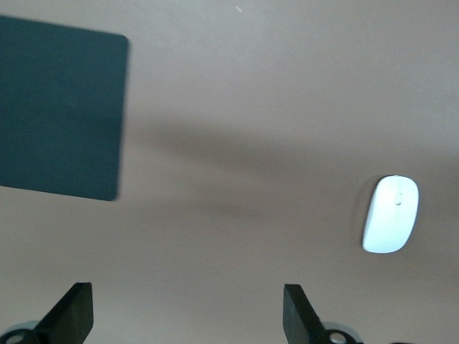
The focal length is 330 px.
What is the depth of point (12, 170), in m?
0.414
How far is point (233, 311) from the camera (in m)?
0.482
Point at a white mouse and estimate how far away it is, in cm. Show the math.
Pixel: (393, 209)
Edges: (368, 210), (415, 220)
Size in pixels = √((415 - 368)² + (220 - 210)²) = 48 px
Real size ≈ 6.4 cm
Distance from the camera = focal length × real size / size in pixels = 330 × 6.4 / 48 = 44.0 cm
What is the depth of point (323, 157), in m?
0.413
